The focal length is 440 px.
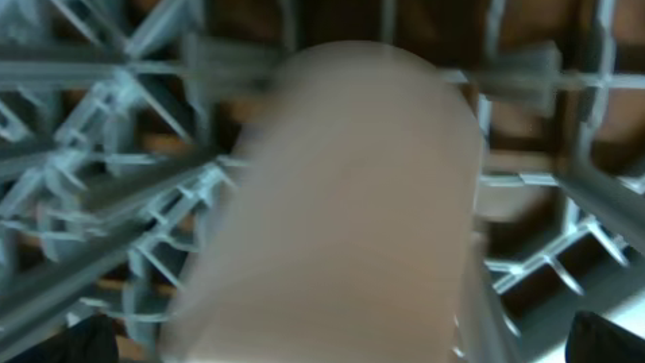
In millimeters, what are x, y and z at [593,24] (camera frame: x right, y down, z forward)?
(97, -56, 152)

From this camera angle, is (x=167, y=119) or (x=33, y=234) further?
(x=33, y=234)

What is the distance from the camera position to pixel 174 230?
7.92 inches

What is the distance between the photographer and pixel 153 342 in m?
0.221

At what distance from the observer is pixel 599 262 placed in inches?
6.80

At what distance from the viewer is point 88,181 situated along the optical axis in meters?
0.205

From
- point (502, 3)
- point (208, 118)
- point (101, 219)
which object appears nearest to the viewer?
point (101, 219)

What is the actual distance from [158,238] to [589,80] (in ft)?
0.608

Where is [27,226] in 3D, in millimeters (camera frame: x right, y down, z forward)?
(-139, 21, 213)

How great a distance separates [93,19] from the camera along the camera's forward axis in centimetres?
18.4

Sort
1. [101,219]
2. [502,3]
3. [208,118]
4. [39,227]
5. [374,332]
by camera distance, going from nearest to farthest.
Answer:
[374,332]
[101,219]
[502,3]
[208,118]
[39,227]

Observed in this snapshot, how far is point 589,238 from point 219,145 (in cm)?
15.8

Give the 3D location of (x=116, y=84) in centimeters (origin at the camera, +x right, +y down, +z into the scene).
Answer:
(-8.4, -4.0, 18.5)

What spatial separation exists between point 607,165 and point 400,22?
3.95 inches

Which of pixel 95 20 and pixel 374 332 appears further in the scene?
pixel 95 20

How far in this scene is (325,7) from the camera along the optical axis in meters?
0.175

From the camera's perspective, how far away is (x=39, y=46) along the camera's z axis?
147mm

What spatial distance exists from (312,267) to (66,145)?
160 mm

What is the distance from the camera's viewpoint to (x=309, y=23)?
17.7 cm

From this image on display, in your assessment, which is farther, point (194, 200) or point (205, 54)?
point (194, 200)

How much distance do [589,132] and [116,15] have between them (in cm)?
19.0

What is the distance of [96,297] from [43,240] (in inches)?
1.42

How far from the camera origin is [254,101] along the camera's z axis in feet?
0.610
